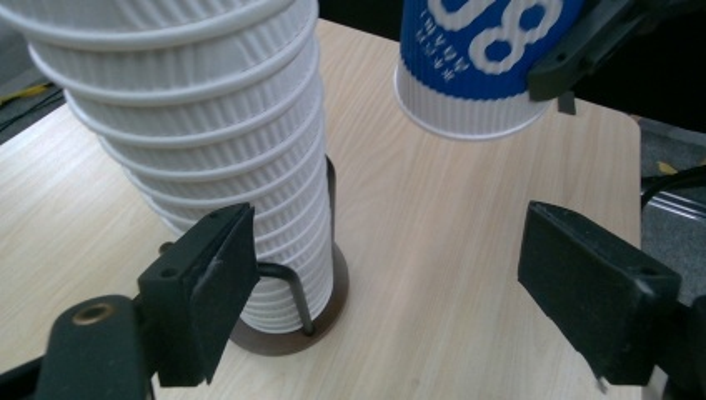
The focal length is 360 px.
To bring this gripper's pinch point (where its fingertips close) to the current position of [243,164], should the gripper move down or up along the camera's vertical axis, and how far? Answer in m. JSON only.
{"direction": "up", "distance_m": 0.019}

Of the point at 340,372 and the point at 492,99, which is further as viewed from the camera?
the point at 340,372

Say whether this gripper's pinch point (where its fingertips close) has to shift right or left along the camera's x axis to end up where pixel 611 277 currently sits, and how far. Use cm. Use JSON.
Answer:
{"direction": "right", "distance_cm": 3.7}

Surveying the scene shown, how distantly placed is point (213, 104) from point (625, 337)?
0.100m

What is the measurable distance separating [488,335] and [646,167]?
1.409 meters

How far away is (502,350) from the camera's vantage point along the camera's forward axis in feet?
0.886

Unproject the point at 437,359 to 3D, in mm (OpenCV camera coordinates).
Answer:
(61, 117, 265)

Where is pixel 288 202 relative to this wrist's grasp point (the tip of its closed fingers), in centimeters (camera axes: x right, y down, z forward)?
(-3.5, -0.7, 2.8)

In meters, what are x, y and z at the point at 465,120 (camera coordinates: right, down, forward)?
(0.049, -0.035, 0.159)

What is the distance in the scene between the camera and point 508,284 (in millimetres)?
302

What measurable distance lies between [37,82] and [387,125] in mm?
1604

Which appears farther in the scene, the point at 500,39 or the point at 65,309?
the point at 65,309

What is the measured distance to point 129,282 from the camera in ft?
0.935

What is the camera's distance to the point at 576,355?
10.68 inches

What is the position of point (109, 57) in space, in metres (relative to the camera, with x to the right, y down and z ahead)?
(-0.053, -0.031, 0.077)

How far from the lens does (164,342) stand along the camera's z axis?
0.066 m

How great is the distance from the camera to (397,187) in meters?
0.356

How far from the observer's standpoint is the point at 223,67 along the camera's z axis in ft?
0.284

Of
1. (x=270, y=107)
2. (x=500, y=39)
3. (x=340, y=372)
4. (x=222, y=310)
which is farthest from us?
(x=340, y=372)

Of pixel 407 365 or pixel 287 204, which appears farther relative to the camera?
pixel 407 365

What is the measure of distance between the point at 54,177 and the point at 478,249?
0.399m

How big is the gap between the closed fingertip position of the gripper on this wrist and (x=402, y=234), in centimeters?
21.5

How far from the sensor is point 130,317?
59mm

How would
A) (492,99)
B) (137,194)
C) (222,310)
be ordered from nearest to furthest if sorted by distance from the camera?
(222,310), (492,99), (137,194)

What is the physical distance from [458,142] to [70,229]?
0.380m

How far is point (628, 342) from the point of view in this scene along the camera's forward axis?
0.062 metres

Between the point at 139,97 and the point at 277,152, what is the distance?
0.042 metres
